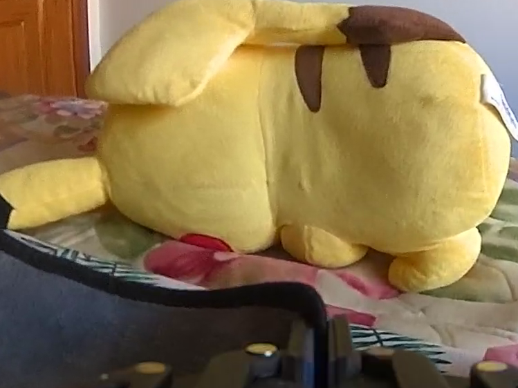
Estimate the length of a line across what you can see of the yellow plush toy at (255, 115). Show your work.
Actual size: about 21.6 cm
Edge pixels: (234, 250), (274, 0)
Apparent size = sqrt((274 - 234)^2 + (250 - 0)^2) = 253 px
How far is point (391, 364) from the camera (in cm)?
9.2
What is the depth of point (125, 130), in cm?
41.9
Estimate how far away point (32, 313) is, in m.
0.184
